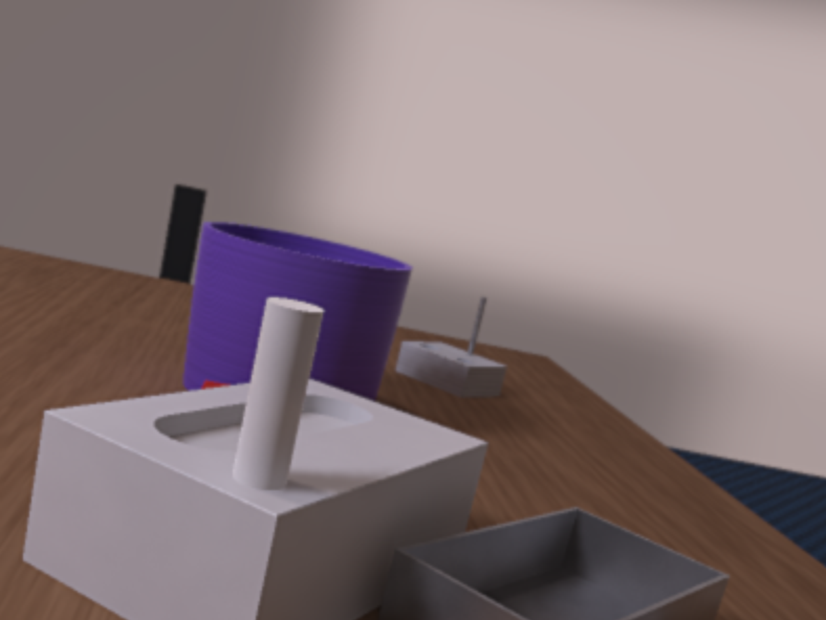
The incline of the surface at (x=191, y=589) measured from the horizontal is 90 deg.
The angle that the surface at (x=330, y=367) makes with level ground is 87 deg.
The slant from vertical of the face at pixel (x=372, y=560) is 0 deg.
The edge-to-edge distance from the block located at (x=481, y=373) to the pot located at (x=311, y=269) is 12.3 cm.
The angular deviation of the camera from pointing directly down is 83 deg.
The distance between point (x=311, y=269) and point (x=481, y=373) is 26.7 cm.
